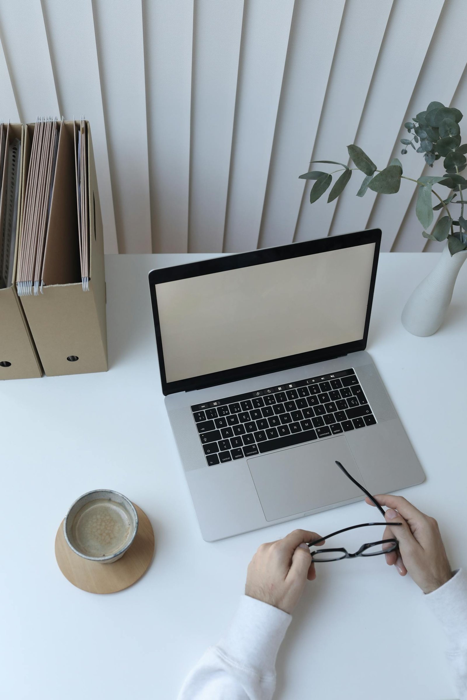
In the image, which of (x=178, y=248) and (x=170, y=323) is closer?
(x=170, y=323)

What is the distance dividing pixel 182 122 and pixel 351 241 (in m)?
0.55

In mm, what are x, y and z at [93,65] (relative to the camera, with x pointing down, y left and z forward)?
(-549, 270, 1033)

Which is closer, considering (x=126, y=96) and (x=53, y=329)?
(x=53, y=329)

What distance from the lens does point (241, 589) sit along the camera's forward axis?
0.74 metres

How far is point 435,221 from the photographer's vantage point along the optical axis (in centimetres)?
153

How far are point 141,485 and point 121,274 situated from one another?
18.0 inches

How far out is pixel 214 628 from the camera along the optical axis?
2.34 ft

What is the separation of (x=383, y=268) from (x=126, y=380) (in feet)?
1.95

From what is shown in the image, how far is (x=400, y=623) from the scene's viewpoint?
73cm

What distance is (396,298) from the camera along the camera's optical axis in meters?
1.09

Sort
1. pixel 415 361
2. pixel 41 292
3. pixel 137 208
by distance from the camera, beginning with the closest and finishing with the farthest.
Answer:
pixel 41 292
pixel 415 361
pixel 137 208

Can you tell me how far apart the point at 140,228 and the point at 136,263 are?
31 centimetres

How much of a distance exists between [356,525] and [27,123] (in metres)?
0.83

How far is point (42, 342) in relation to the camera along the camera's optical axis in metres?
0.84

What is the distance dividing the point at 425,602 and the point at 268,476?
0.27 metres

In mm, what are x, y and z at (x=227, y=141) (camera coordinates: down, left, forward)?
(-471, 13, 1207)

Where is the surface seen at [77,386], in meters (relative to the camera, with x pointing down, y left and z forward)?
(0.06, 0.27, 0.91)

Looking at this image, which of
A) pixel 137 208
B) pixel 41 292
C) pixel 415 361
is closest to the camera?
pixel 41 292

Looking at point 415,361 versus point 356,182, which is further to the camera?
point 356,182

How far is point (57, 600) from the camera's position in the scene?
28.4 inches

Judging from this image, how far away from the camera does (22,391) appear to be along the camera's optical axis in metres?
0.90

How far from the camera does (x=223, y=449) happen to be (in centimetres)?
85
